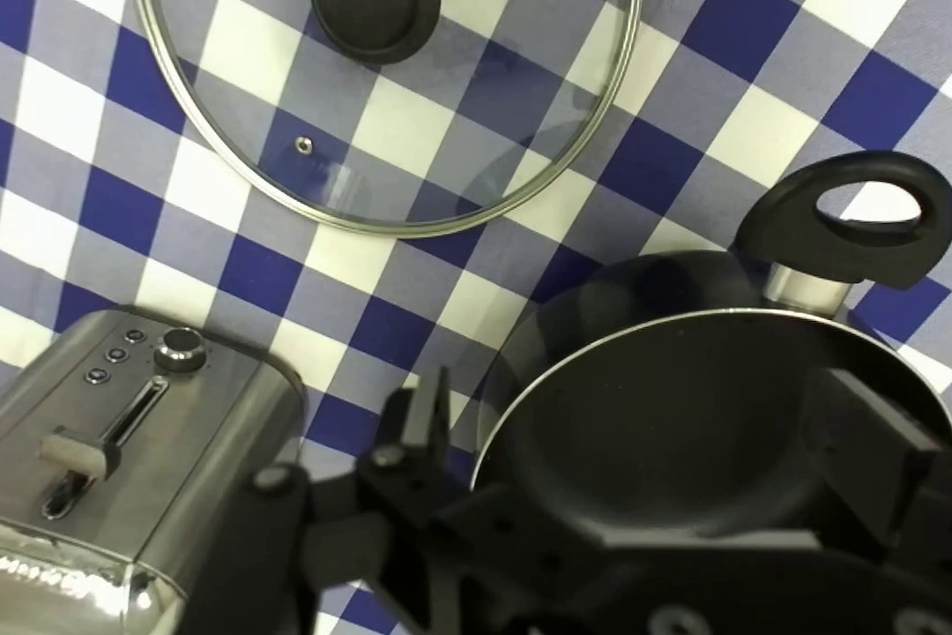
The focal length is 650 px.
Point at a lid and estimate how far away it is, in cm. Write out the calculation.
Pixel: (401, 113)
Edge pixels: (189, 118), (601, 118)
Size in pixels = 601 - 189 = 412 px
True size ~ 22.8 cm
Distance = focal length * true size / size in pixels = 650 * 22.8 / 412 = 36.0 cm
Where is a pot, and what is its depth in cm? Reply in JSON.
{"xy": [644, 389], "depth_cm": 43.2}
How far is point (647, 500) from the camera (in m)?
0.469
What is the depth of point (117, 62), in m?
0.356
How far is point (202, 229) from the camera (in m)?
0.396
